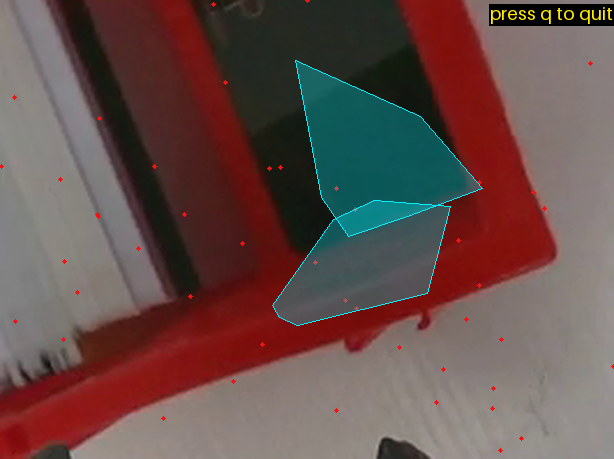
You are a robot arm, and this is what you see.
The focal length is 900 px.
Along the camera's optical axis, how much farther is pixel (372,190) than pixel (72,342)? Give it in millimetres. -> My estimate is 43 mm.
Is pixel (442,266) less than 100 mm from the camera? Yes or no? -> No.
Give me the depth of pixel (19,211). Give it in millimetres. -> 210 mm from the camera.
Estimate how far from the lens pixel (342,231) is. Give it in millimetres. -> It's 253 mm away.
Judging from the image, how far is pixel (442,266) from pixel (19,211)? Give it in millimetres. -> About 102 mm apart.
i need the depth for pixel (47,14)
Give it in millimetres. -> 204 mm or so.
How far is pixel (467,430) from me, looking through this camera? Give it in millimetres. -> 259 mm or so.
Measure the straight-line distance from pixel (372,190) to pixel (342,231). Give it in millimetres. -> Looks like 14 mm.
